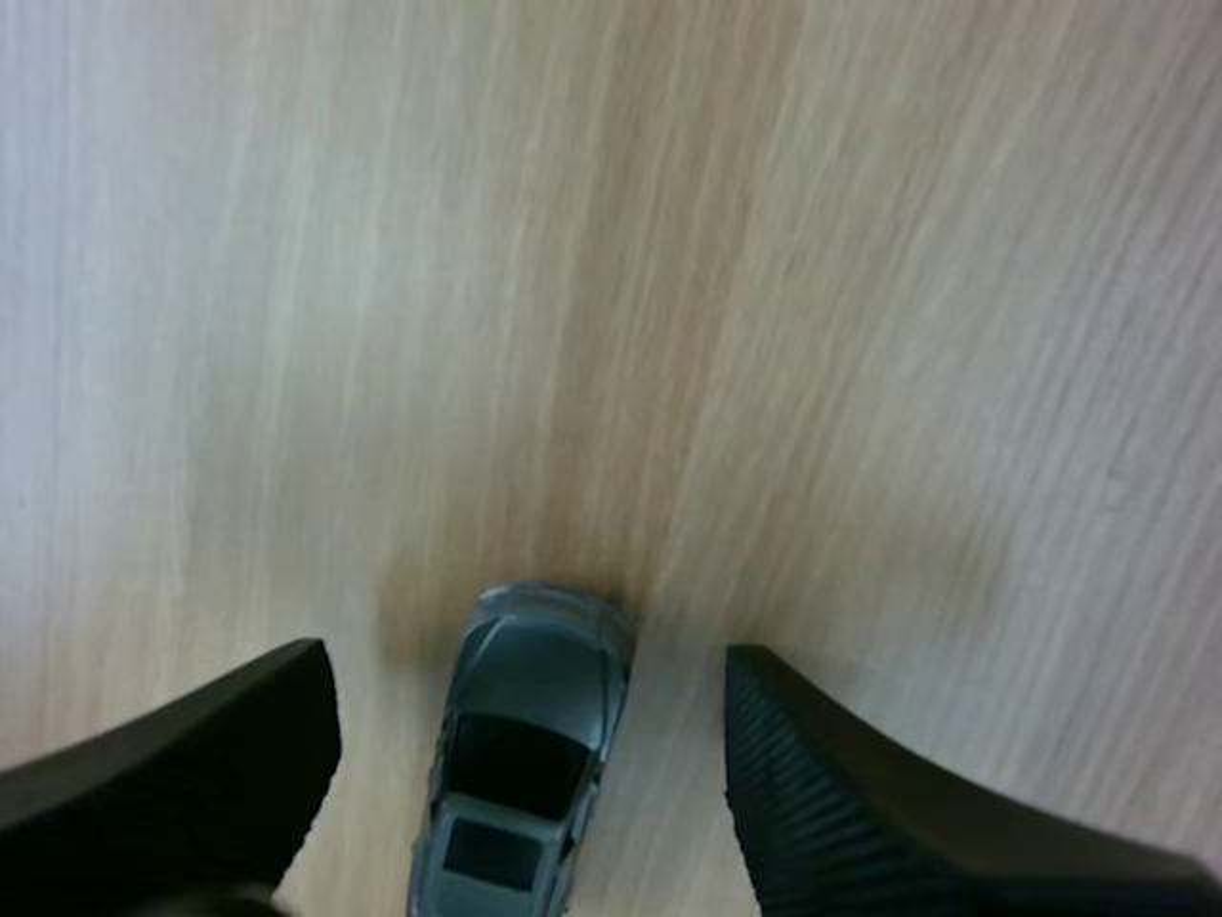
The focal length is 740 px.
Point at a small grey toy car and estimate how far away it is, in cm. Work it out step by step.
Position in the image: (545, 658)
Edges: (439, 741), (597, 777)
Apparent size = √((597 - 439)² + (777 - 741)²) = 162 px
True size ≈ 2.2 cm
Distance from the camera = focal length · true size / apparent size = 740 · 2.2 / 162 = 10.0 cm
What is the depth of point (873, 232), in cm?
8.2
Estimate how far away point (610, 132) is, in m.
0.085
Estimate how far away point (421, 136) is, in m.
0.090
